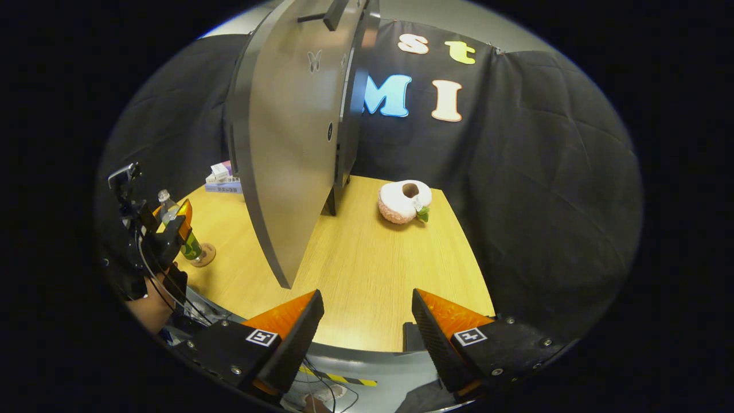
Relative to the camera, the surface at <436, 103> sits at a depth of 714 mm.
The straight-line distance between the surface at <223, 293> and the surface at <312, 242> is 266 mm.
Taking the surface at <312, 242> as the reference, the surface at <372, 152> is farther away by 396 mm.
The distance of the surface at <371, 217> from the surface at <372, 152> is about 442 mm.
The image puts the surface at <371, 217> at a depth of 542 mm.
